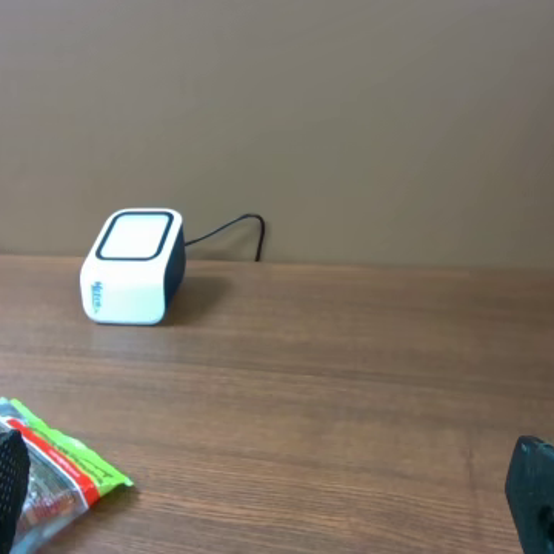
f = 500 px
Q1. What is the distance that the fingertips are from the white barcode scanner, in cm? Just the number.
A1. 42.6

